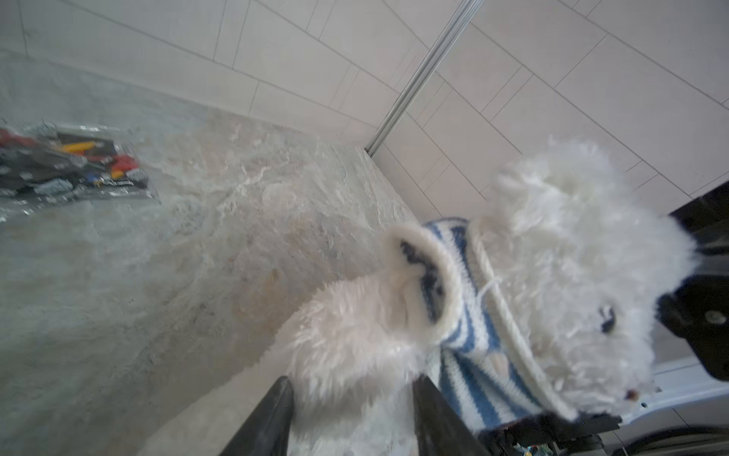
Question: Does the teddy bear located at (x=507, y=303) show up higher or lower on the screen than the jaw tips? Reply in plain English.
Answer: In the photo, the teddy bear located at (x=507, y=303) appears higher than the jaw tips.

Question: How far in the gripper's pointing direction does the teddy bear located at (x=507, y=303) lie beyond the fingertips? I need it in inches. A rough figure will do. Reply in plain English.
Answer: For the fingertips to be even with the teddy bear located at (x=507, y=303), the arm must advance 1 inch.

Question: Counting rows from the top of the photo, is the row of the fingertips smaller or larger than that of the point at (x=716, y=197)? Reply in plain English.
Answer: The row number is larger for the fingertips.

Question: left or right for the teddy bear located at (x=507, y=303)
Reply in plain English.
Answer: With respect to the fingers, the teddy bear located at (x=507, y=303) is located on the right.

